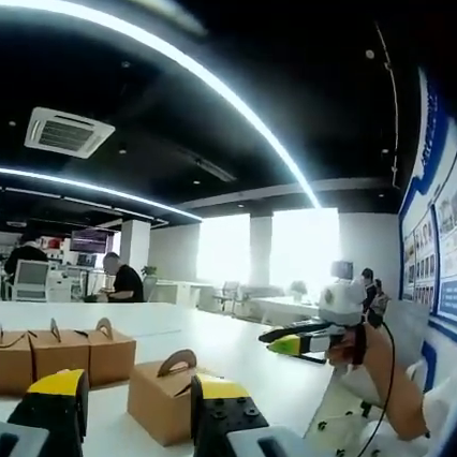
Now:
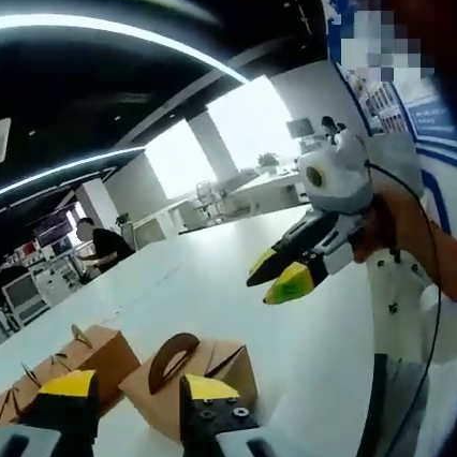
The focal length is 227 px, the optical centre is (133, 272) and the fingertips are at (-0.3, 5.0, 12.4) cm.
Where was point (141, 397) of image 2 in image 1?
[148, 378]
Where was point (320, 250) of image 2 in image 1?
[311, 334]
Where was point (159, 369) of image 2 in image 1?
[169, 365]
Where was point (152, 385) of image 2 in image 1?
[161, 373]
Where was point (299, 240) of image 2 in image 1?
[301, 328]
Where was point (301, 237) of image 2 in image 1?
[303, 327]
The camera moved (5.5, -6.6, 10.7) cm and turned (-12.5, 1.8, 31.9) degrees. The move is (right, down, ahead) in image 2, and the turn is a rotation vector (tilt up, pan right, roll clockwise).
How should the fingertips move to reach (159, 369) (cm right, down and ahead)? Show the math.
Match in image 1: (169, 365)
Lens distortion: small
With the camera's turn undone = (169, 365) rotated by (12.5, -1.8, -31.9) degrees = (189, 284)
Parallax in y = 284 - 369 = -85 px
Pixels from centre = 284 - 272 = 12 px
Depth = (focal length * move down - pixels from centre * move ahead) / parallax = (227 * (-6.6) - 12 * 10.7) / (-85) = (-1498.2 - 128.4) / (-85) = -1626.6 / (-85) = 19.1 cm
Right of the camera ≈ 2.3 cm
Down from the camera ≈ 8.8 cm
From the fingertips = (right, down, depth) - fingertips = (2.3, 8.8, 19.1) - (-0.3, 5.0, 12.4) = (2.6, 3.8, 6.7) cm
Between the fingers? no
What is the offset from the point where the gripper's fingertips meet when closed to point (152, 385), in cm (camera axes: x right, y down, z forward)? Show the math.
Match in image 1: (161, 373)
Lens distortion: significant, but it mostly cancels in the depth
With the camera's turn undone = (161, 373) rotated by (12.5, -1.8, -31.9) degrees = (186, 294)
Parallax in y = 294 - 385 = -91 px
Pixels from centre = 294 - 272 = 22 px
Depth = (focal length * move down - pixels from centre * move ahead) / parallax = (227 * (-6.6) - 22 * 10.7) / (-91) = (-1498.2 - 235.4) / (-91) = -1733.6 / (-91) = 19.1 cm
Right of the camera ≈ 1.8 cm
Down from the camera ≈ 10.5 cm
From the fingertips = (right, down, depth) - fingertips = (1.8, 10.5, 19.1) - (-0.3, 5.0, 12.4) = (2.1, 5.5, 6.7) cm
Between the fingers? no
